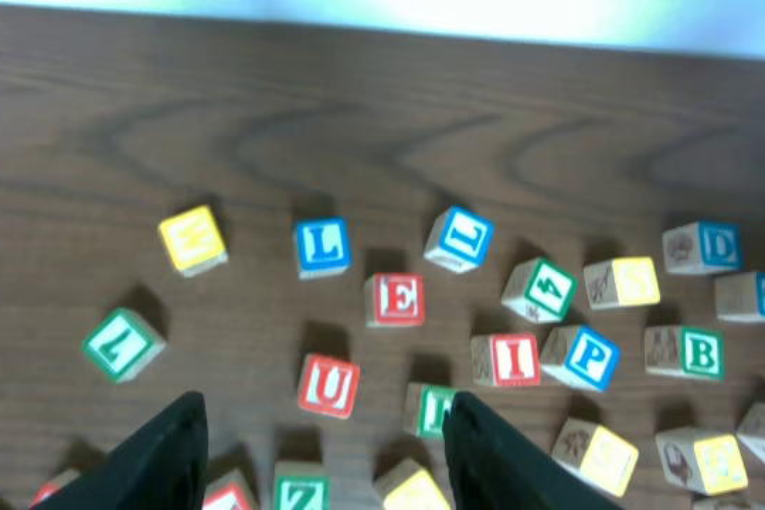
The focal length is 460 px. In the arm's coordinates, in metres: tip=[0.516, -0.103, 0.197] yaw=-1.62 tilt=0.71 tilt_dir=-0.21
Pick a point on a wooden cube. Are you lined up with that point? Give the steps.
Wooden cube: pixel (699, 452)
Where the gripper would land, going straight down: (276, 384)
Gap right in the image ≈ 0.259 m
Gap up in the image ≈ -0.038 m
Image right, in the arm's axes = (cos(yaw), sin(yaw)) = (cos(-1.62), sin(-1.62)) = (-0.049, -0.999)
Image up, in the arm's axes = (-sin(yaw), cos(yaw)) = (0.999, -0.049)
Move = gap right · image right + gap up · image up = 0.259 · (-0.049, -0.999) + (-0.038) · (0.999, -0.049) = (-0.051, -0.257) m
Target = tip + move = (0.516, -0.103) + (-0.051, -0.257) = (0.465, -0.360) m
Length of the move = √((-0.051)² + (-0.257)²) = 0.262 m
Lined up (within 0.02 m)? 0.262 ≥ 0.02, so no
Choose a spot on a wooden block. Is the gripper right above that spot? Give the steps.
Wooden block: pixel (123, 346)
Where the gripper would land, going straight down: (276, 384)
Gap right in the image ≈ -0.085 m
Gap up in the image ≈ 0.020 m
Image right, in the arm's axes = (cos(yaw), sin(yaw)) = (cos(-1.62), sin(-1.62)) = (-0.049, -0.999)
Image up, in the arm's axes = (-sin(yaw), cos(yaw)) = (0.999, -0.049)
Move = gap right · image right + gap up · image up = -0.085 · (-0.049, -0.999) + 0.020 · (0.999, -0.049) = (0.024, 0.084) m
Target = tip + move = (0.516, -0.103) + (0.024, 0.084) = (0.540, -0.019) m
Length of the move = √(0.024² + 0.084²) = 0.087 m
Lined up (within 0.02 m)? 0.087 ≥ 0.02, so no
